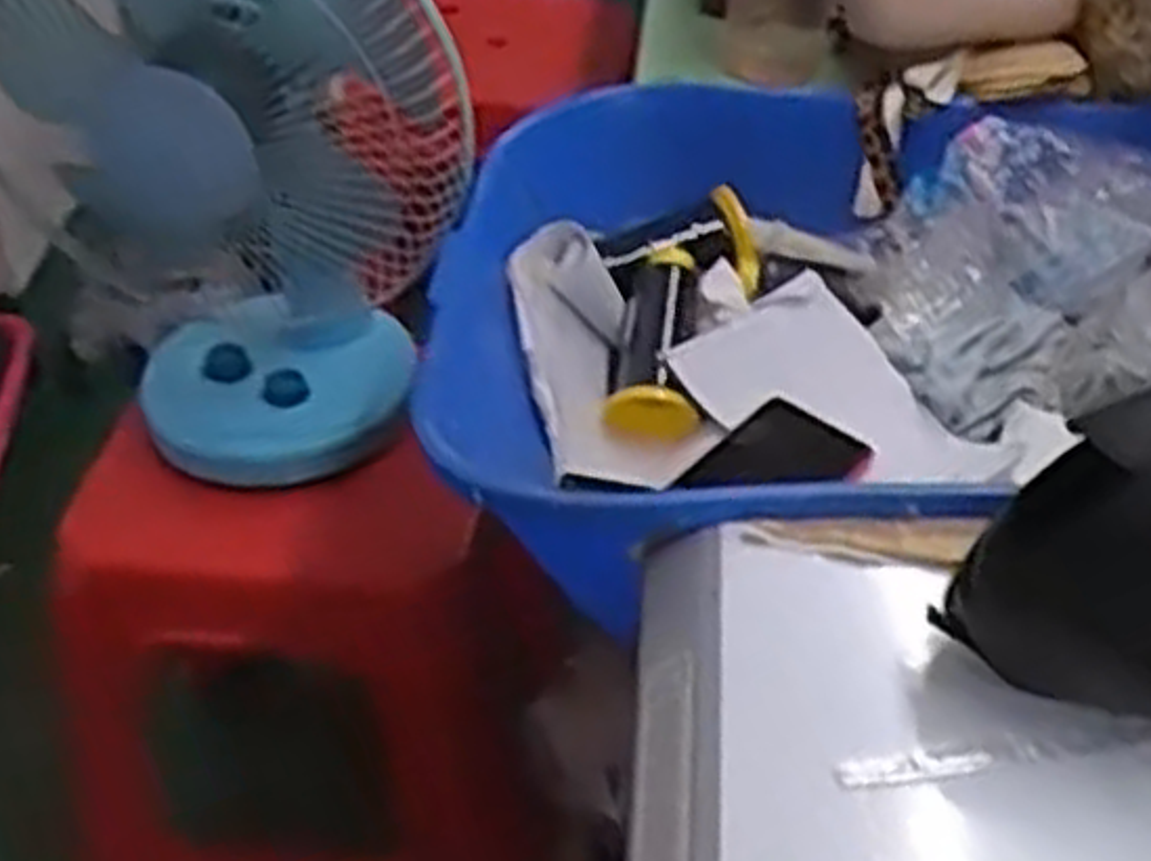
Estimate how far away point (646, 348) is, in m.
0.965
